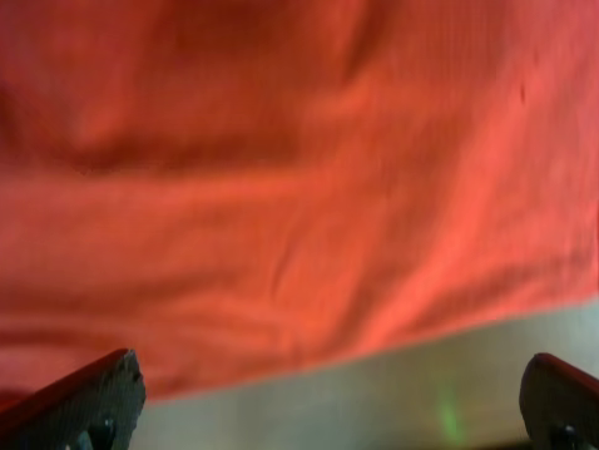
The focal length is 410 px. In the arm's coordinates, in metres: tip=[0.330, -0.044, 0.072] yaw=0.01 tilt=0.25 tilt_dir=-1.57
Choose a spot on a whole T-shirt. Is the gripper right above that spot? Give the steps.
Whole T-shirt: pixel (267, 187)
Spot straight below the gripper: (334, 183)
Gap right in the picture ≈ -0.026 m
Gap up in the picture ≈ -0.002 m
Picture right, in the arm's axes = (cos(yaw), sin(yaw)) = (cos(0.01), sin(0.01)) = (1.000, 0.010)
Picture up, in the arm's axes = (-sin(yaw), cos(yaw)) = (-0.010, 1.000)
Move = gap right · picture right + gap up · picture up = -0.026 · (1.000, 0.010) + (-0.002) · (-0.010, 1.000) = (-0.026, -0.002) m
Target = tip + move = (0.330, -0.044) + (-0.026, -0.002) = (0.304, -0.046) m
Length of the move = √((-0.026)² + (-0.002)²) = 0.026 m
Lined up (within 0.02 m)? 0.026 ≥ 0.02, so no
